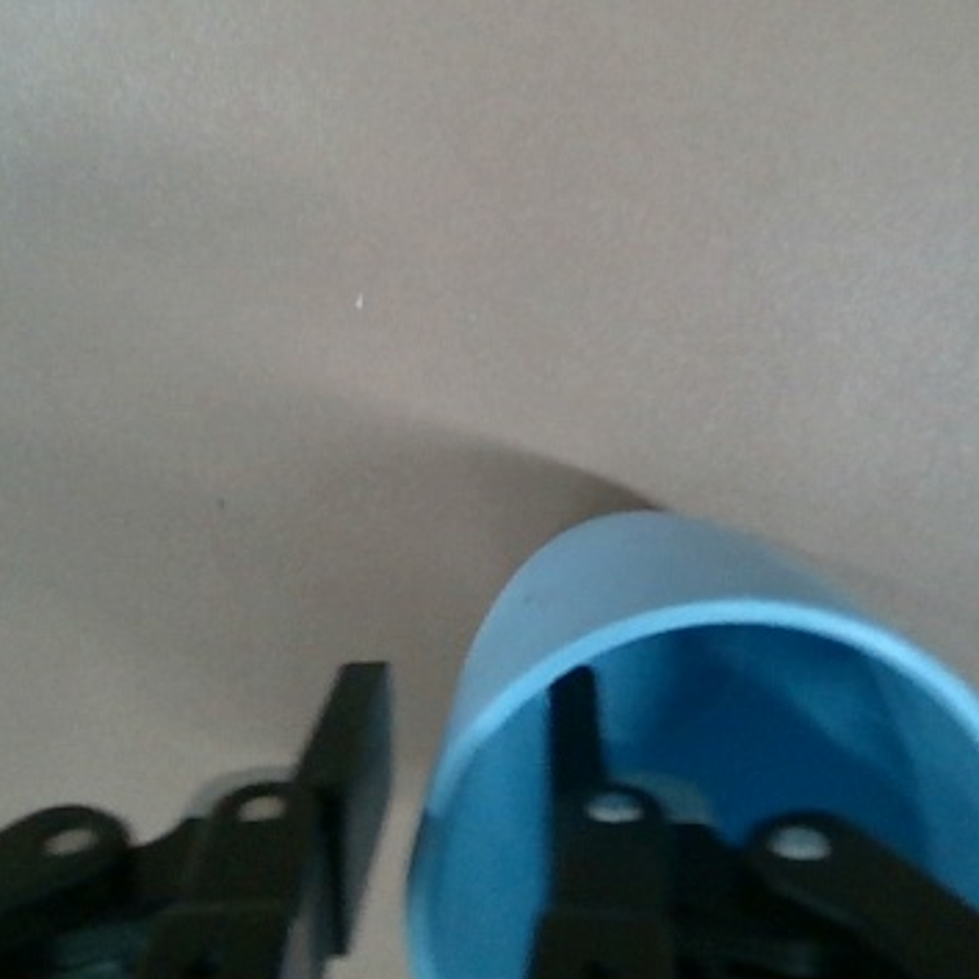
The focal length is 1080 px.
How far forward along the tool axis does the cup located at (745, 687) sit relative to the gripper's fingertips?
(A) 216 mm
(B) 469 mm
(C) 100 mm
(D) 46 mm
D

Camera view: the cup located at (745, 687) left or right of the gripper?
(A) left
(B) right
B

